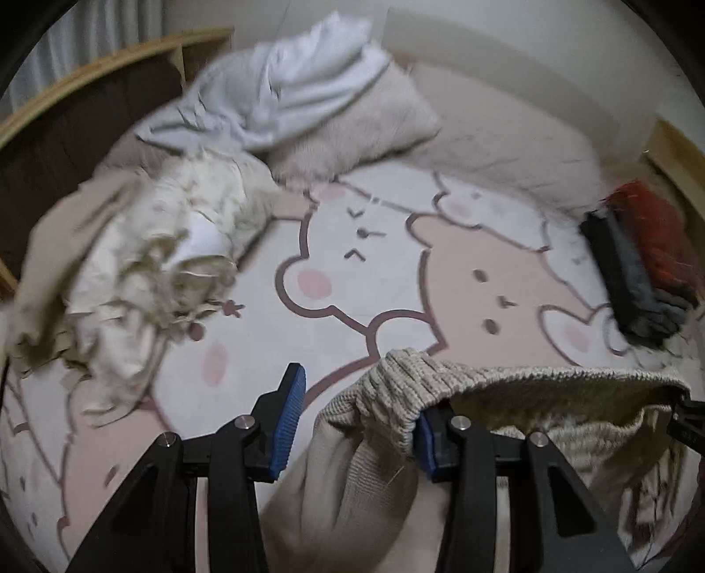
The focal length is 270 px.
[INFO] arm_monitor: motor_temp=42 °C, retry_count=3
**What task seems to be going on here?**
Handling clothes on a bed

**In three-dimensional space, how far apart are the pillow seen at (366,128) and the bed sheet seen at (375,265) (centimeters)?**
27.4 cm

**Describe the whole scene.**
A bed with a pink and white cartoon bear print fills most of the view, with pillows at the far end and rumpled pale fabric on the left. A small stack of dark and red folded fabric sits on the right. In front, black grippers with blue pads are holding a beige knitted garment.

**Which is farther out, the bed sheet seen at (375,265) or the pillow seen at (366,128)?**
The pillow

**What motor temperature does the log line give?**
The log line gives a motor temperature of 42 °C.

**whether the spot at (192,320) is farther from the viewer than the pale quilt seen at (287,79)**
No

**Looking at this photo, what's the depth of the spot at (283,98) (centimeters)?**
33.9 cm

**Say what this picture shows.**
Black grippers hold up a beige knitted garment over a bed with a cartoon bear print.

